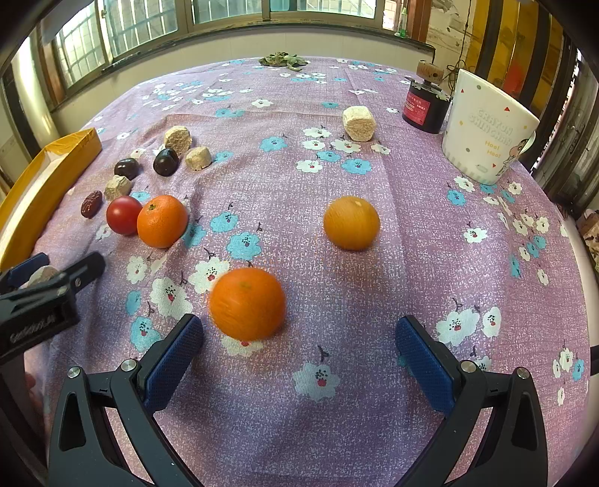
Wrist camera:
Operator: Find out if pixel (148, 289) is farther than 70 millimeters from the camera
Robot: Yes.
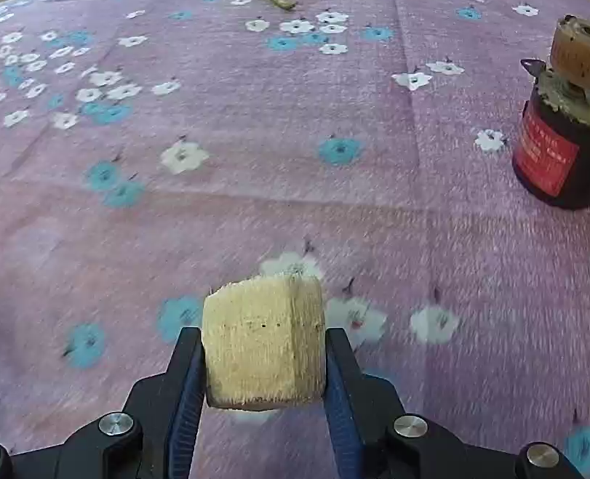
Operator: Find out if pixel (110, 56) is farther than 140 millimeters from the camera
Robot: Yes.
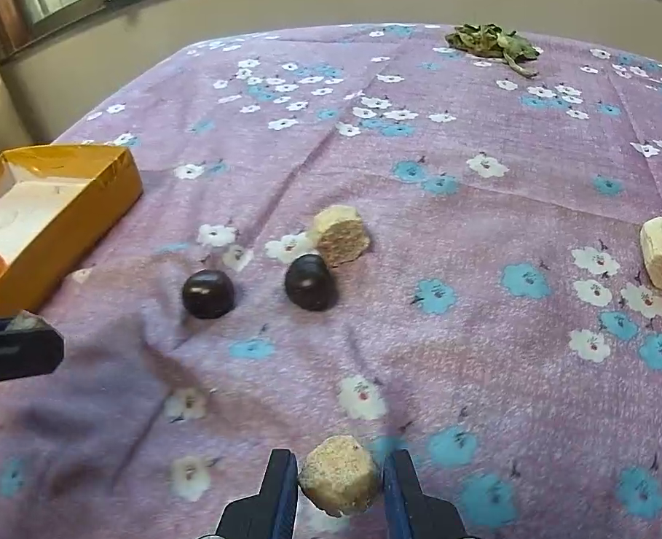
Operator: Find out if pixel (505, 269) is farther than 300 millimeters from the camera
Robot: No.
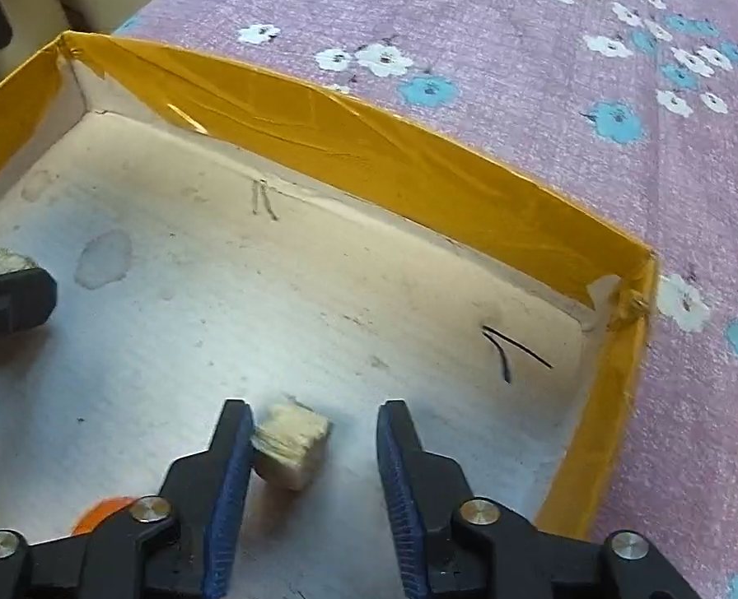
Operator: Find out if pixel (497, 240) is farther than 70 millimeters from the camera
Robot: Yes.
